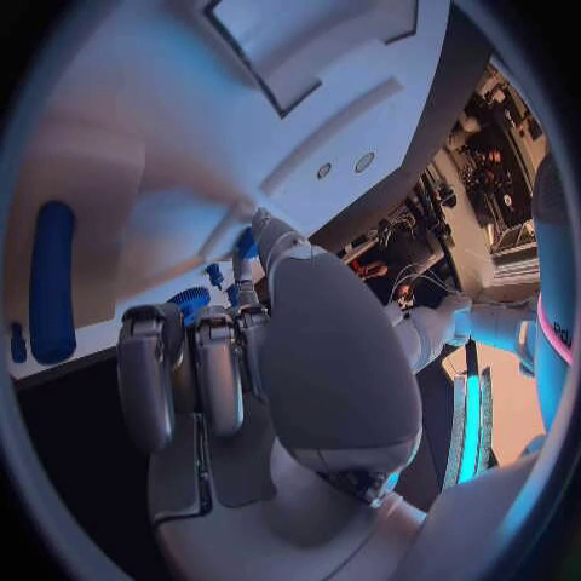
the spot at pixel 225,266 vs the spot at pixel 364,159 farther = The spot at pixel 225,266
3D distance between the spot at pixel 201,275 and the spot at pixel 312,121 = 15cm
range to the spot at pixel 147,241 = 8cm
